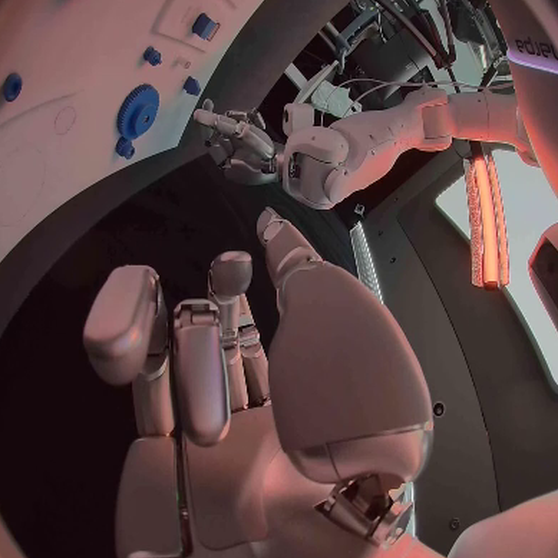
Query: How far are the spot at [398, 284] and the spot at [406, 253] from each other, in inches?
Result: About 13.8 inches apart.
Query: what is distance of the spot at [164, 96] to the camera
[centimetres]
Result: Close to 19.8 centimetres.
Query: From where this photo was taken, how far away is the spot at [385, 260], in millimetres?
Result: Its depth is about 2135 millimetres.
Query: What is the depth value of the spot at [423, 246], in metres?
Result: Around 1.754 metres.
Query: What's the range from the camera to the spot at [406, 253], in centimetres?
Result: The camera is 190.9 centimetres from the spot at [406, 253].
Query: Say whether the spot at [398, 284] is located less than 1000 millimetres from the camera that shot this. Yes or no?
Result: No
